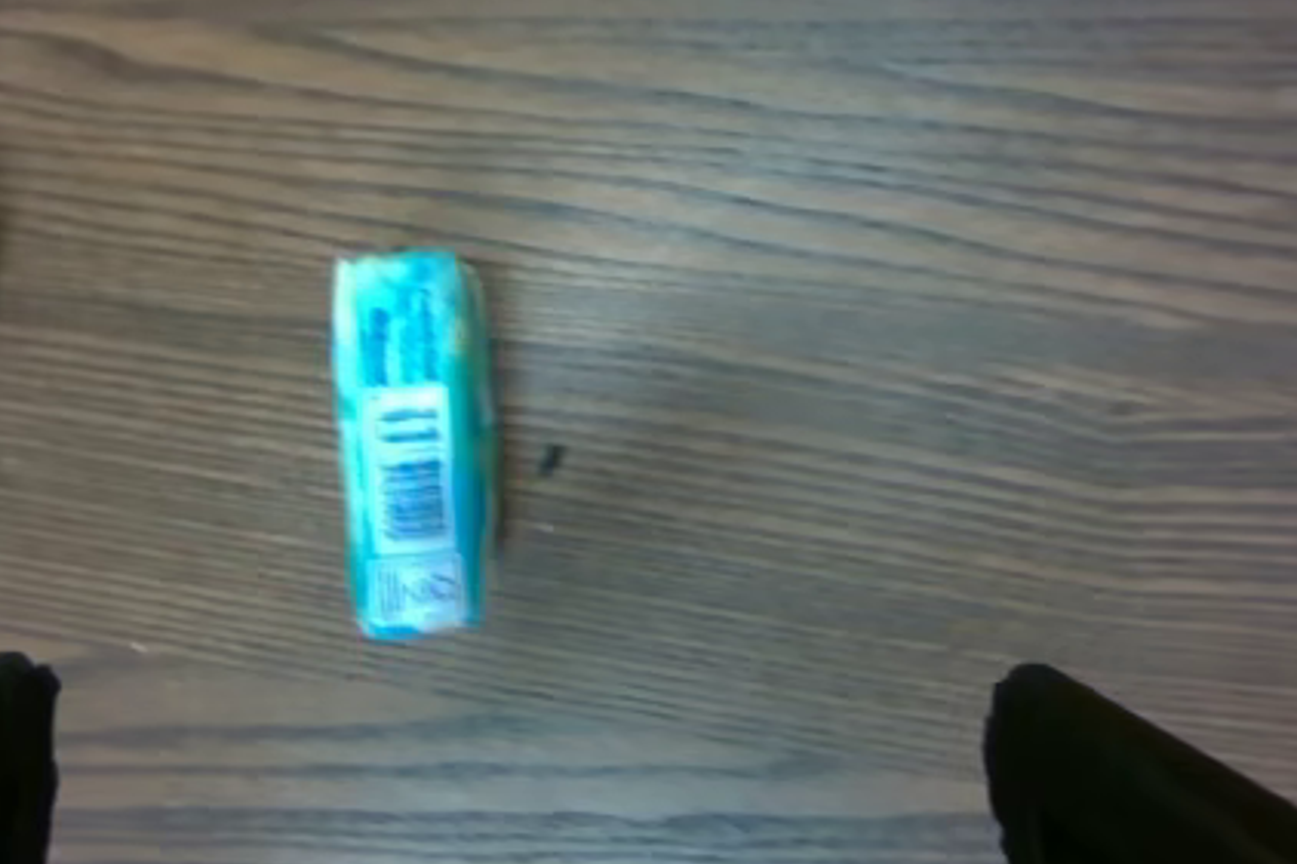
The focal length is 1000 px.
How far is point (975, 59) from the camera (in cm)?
22.8
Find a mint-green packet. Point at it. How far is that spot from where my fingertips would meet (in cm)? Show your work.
Where the fingertips would meet: pixel (543, 712), depth ≈ 9.5 cm
Mint-green packet: pixel (413, 345), depth ≈ 19.3 cm
Forward = object depth - fingertip depth = 19.3 - 9.5 = 9.8 cm
Right of the fingertips ≈ -2.5 cm
Down from the fingertips ≈ -3.5 cm
Distance = √(forward² + right² + down²) = √(9.8² + (-2.5)² + (-3.5)²) = 10.7 cm
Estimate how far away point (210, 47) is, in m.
0.253
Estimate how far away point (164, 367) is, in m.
0.255
